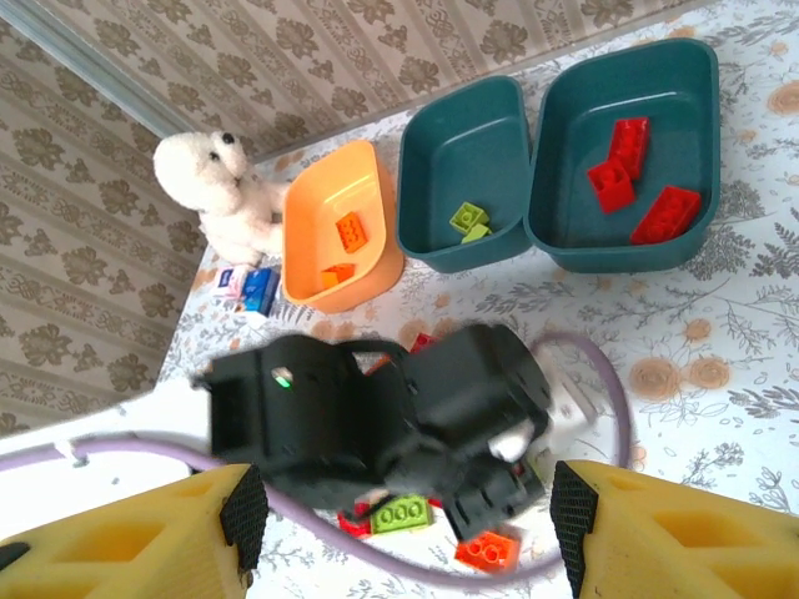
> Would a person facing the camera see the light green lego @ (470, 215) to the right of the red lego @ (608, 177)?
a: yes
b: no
a
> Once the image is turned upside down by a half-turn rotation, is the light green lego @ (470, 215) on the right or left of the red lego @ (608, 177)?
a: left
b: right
b
